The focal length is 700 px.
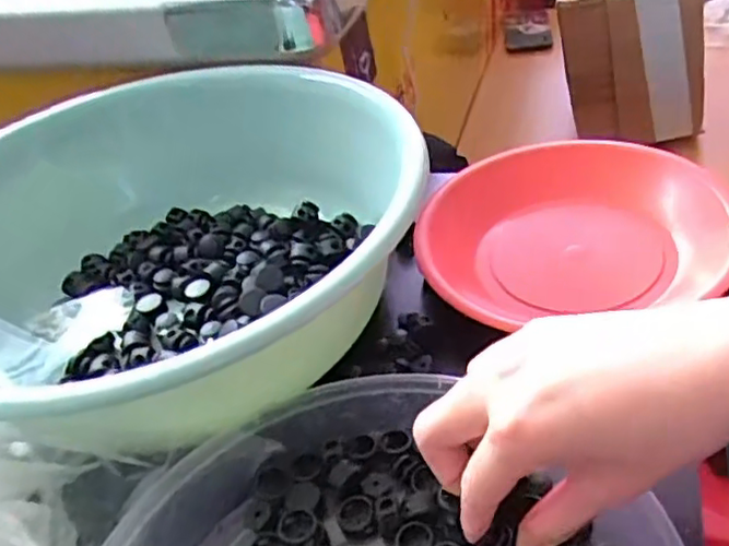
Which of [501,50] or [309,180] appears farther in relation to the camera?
[501,50]

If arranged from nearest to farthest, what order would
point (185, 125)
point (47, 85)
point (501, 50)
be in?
point (185, 125)
point (47, 85)
point (501, 50)

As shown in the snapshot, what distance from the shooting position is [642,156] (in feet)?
1.539

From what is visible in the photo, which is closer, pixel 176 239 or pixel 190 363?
pixel 190 363

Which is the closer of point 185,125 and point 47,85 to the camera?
point 185,125

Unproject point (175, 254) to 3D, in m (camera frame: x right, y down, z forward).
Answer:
(-0.125, -0.011, 0.494)

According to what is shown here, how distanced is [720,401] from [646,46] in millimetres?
742

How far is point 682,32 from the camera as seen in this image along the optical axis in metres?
0.850

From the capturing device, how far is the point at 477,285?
41.3 cm

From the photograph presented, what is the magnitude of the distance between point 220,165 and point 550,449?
1.193 feet

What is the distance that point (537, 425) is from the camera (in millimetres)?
229

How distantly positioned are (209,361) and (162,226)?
259 millimetres

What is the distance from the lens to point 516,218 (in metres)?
0.470

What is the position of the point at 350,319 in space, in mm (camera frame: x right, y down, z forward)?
(-7, 28, 422)

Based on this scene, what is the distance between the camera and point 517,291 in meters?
0.423

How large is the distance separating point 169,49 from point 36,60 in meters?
0.112

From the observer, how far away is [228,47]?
0.528m

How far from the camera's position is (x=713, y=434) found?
0.755 feet

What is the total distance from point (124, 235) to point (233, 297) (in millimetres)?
130

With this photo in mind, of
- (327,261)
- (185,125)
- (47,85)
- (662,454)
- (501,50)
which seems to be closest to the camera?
(662,454)

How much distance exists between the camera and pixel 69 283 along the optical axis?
0.494 m

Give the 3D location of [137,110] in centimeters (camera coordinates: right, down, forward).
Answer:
(-14.9, -10.7, 49.4)

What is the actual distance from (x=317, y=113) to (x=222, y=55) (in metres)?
0.100
